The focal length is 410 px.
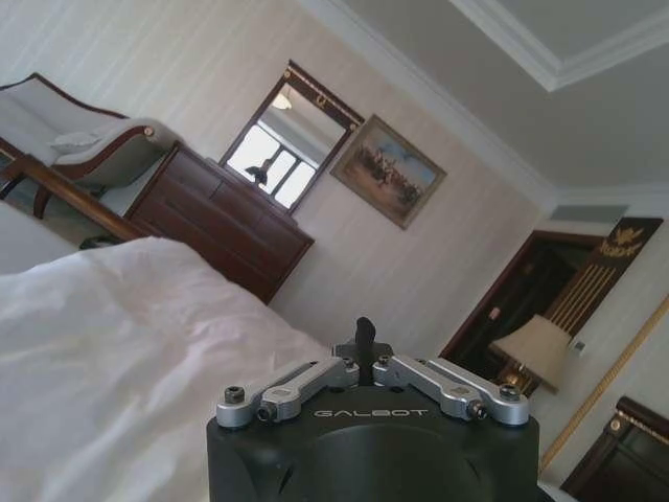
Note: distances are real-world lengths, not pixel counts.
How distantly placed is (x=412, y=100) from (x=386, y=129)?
32.0 centimetres

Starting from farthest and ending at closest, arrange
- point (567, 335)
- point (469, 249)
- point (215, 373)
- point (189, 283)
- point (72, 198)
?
point (469, 249) → point (567, 335) → point (72, 198) → point (189, 283) → point (215, 373)

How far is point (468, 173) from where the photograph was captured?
350.7 centimetres

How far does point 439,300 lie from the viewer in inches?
141.86

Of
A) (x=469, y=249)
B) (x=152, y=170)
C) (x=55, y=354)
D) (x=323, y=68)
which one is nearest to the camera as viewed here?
(x=55, y=354)

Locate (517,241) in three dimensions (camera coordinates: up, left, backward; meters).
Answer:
(0.139, -1.602, -3.639)

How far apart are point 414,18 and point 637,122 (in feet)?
4.928

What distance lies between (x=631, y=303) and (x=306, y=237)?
6.594 feet

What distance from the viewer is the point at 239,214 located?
284.2cm

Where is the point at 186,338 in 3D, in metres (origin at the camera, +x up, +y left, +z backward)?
(-0.166, 0.306, -0.839)

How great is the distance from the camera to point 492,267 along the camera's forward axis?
363.3cm

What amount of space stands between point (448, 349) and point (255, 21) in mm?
3071

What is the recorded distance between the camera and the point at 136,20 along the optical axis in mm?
3009

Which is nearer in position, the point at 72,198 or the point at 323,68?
the point at 72,198

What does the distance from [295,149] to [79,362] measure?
290.7 cm

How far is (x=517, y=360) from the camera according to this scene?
2.266 metres

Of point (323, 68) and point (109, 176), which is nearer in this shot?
point (109, 176)

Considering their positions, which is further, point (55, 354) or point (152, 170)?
point (152, 170)

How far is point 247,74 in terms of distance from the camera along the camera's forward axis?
3.165m

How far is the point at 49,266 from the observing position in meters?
0.691

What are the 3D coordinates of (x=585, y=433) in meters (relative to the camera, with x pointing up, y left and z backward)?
(-0.883, -1.244, -2.045)

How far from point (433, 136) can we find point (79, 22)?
109.82 inches

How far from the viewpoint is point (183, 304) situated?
99.5 centimetres
